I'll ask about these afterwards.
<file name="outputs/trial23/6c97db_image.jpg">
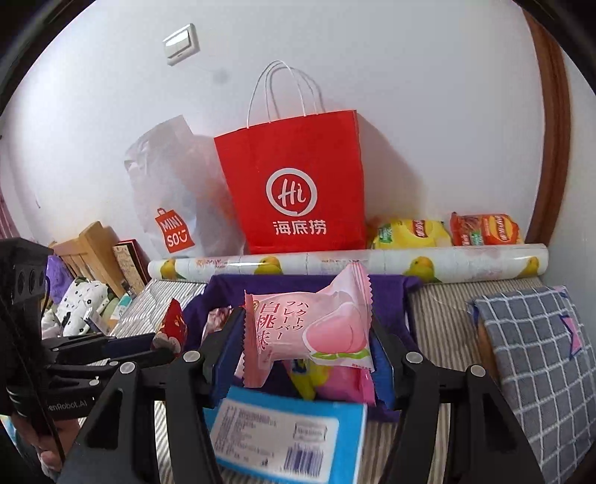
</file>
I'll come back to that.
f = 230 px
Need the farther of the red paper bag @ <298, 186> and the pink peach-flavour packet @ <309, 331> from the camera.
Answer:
The red paper bag.
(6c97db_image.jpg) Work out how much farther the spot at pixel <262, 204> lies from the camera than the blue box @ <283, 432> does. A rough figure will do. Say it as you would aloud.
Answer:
Twenty-three centimetres.
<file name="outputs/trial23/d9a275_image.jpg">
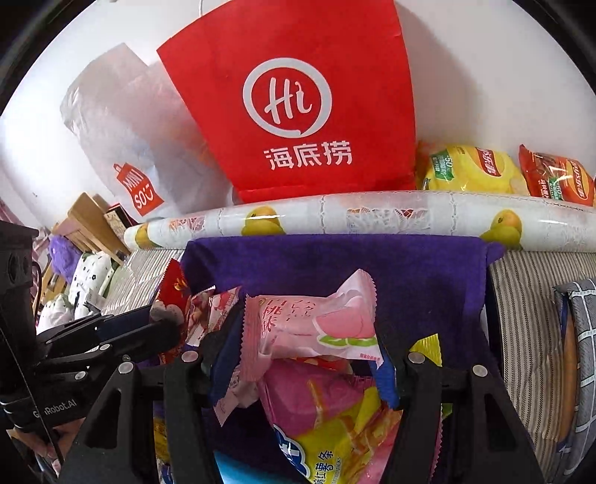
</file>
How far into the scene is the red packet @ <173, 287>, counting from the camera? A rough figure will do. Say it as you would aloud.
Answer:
Thirteen centimetres.
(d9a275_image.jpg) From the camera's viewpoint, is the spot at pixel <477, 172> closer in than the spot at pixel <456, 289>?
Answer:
No.
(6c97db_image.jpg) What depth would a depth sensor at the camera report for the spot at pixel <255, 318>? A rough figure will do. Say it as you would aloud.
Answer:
Eleven centimetres.
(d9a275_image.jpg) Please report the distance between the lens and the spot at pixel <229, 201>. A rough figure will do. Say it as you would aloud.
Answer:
Thirty-two centimetres.
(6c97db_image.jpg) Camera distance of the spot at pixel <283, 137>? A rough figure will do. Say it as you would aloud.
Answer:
Thirty centimetres.
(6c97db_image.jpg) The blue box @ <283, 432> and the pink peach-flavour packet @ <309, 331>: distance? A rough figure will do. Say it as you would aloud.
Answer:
Fourteen centimetres.
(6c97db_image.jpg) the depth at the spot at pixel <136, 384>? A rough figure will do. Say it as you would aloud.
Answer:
Five centimetres.
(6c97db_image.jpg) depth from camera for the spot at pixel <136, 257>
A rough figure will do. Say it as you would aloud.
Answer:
Seventy-one centimetres.
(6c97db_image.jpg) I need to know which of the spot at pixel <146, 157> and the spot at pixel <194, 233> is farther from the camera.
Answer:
The spot at pixel <194, 233>.
